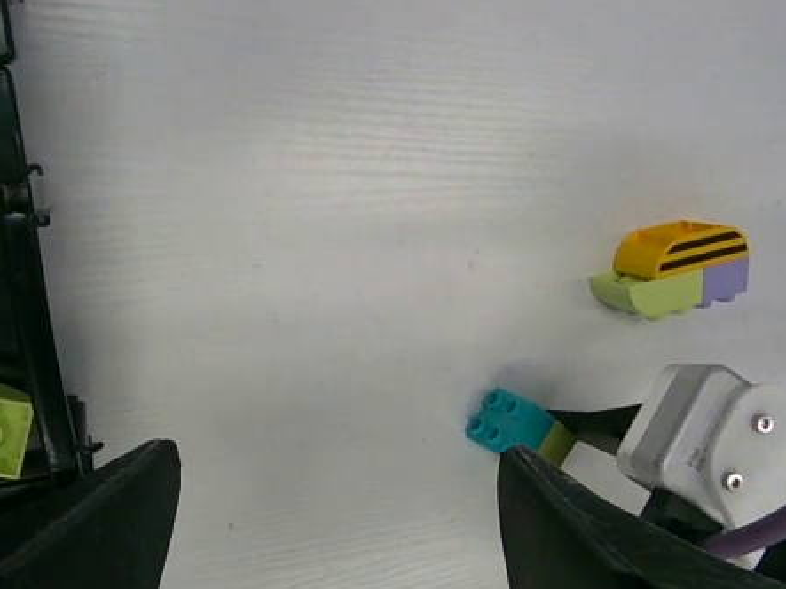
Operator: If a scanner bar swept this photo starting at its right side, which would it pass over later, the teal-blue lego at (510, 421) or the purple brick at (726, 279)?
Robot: the teal-blue lego
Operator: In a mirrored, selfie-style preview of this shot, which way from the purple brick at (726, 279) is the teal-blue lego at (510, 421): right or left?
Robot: right
